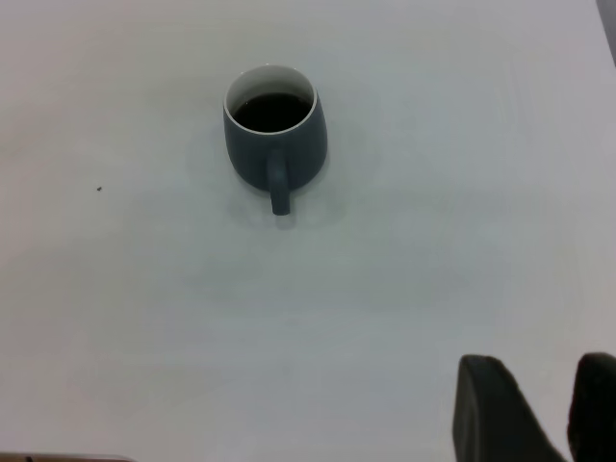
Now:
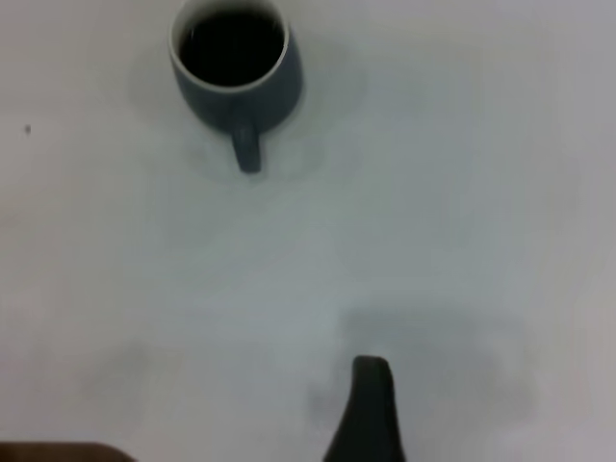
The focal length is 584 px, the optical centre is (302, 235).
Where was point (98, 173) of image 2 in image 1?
[154, 221]
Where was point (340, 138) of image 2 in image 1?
[358, 196]
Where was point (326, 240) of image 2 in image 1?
[347, 275]
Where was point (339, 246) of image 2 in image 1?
[358, 280]
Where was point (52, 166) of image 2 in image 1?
[116, 215]
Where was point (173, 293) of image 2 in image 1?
[209, 317]
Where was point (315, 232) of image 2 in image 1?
[337, 268]
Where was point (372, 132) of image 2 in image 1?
[385, 192]
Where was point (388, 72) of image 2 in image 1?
[397, 150]
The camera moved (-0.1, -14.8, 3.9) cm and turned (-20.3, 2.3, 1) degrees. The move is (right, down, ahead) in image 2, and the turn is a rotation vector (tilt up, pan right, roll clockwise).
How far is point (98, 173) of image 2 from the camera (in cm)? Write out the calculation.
Match in image 1: (154, 221)
Lens distortion: small
With the camera's turn undone = (154, 221) rotated by (20.3, -2.3, -1) degrees = (114, 5)
Disparity in y = 5 − 173 = -168 px
Pixels from centre = 5 − 235 = -230 px
Depth = (focal length × move down − pixels from centre × move ahead) / disparity = (584 × (-14.8) − (-230) × 3.9) / (-168) = (-8643.2 − (-897)) / (-168) = -7746.2 / (-168) = 46.1 cm
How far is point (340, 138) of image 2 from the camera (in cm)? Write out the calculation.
Match in image 1: (358, 196)
Lens distortion: small
With the camera's turn undone = (358, 196) rotated by (20.3, -2.3, -1) degrees = (336, -27)
Disparity in y = -27 − 138 = -165 px
Pixels from centre = -27 − 235 = -262 px
Depth = (focal length × move down − pixels from centre × move ahead) / disparity = (584 × (-14.8) − (-262) × 3.9) / (-165) = (-8643.2 − (-1021.8)) / (-165) = -7621.4 / (-165) = 46.2 cm
